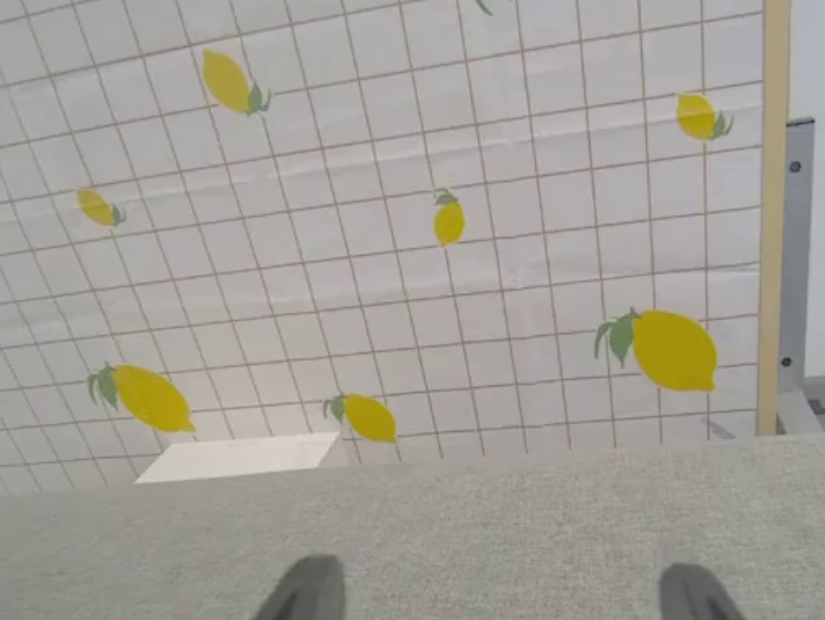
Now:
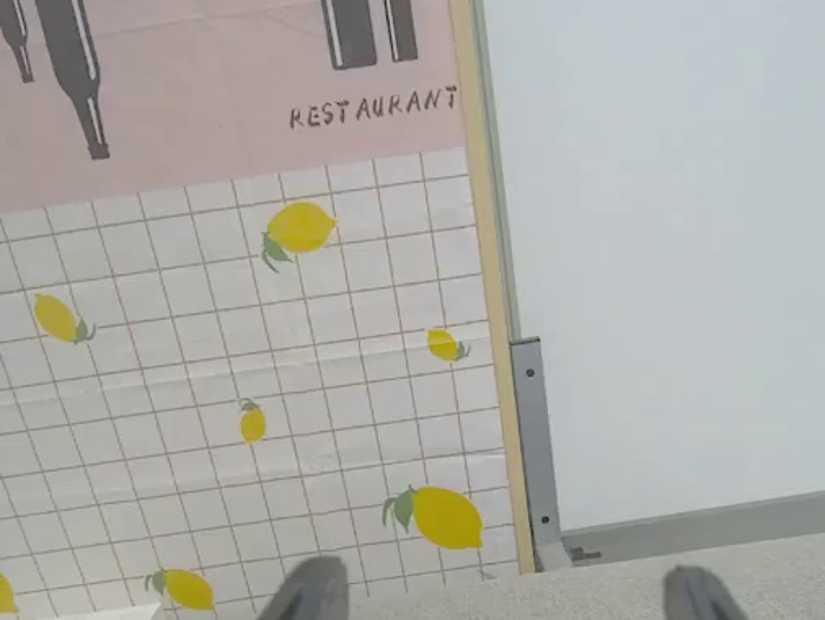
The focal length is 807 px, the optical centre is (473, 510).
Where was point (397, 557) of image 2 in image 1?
[607, 396]
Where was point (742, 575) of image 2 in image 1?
out of view
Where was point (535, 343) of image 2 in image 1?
[808, 125]
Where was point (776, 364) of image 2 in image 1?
out of view
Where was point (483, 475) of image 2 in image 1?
[727, 298]
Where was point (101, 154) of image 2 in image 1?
out of view
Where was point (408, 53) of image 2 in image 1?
out of view
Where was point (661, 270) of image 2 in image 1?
out of view
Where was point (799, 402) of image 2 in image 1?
out of view
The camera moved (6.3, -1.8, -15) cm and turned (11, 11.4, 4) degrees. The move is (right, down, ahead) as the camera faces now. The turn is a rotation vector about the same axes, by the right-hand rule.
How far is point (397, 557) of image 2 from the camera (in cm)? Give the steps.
Same point in image 1: (607, 396)
Lens distortion: small
With the camera's turn undone = (607, 396) rotated by (-11, -11.4, -4) degrees = (442, 549)
Shift in x = 442 - 397 = 45 px
Pixels from centre = 442 - 473 = -31 px
Depth = (focal length * move right - pixels from centre * move ahead) / shift = (807 * 6.3 - (-31) * (-15)) / 45 = (5084.1 - 465) / 45 = 4619.1 / 45 = 102.6 cm
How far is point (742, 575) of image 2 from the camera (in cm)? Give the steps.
Same point in image 1: out of view, so can't triangulate
Depth by eye: about 45.0 cm
